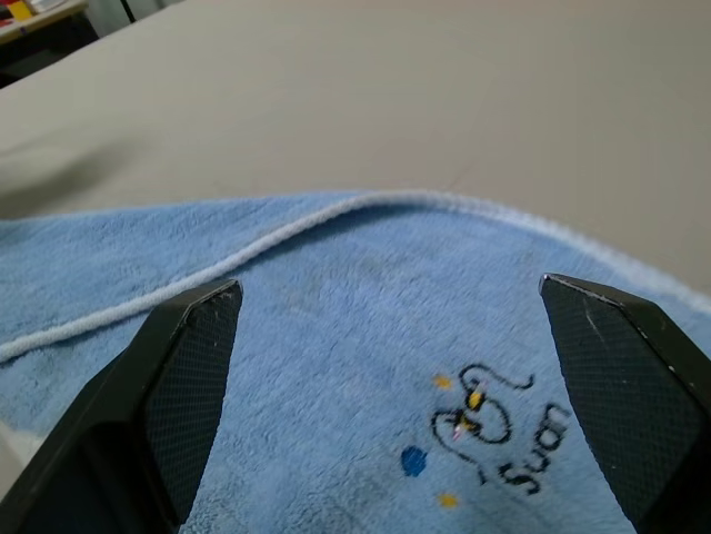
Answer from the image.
* **front-most of the spot at column 454, row 508, the spot at column 182, row 491:** The spot at column 182, row 491
* **the spot at column 433, row 237 depth estimate:** 22 cm
* **the spot at column 359, row 391 z-depth:** 17 cm
* **range the spot at column 433, row 237 to the spot at column 359, row 391:** 9 cm
* **the spot at column 271, row 355 camera range:** 19 cm
* **farther of the spot at column 451, row 227 and the spot at column 291, row 477:** The spot at column 451, row 227
* **the spot at column 271, row 355–the spot at column 451, row 227 distance:** 11 cm
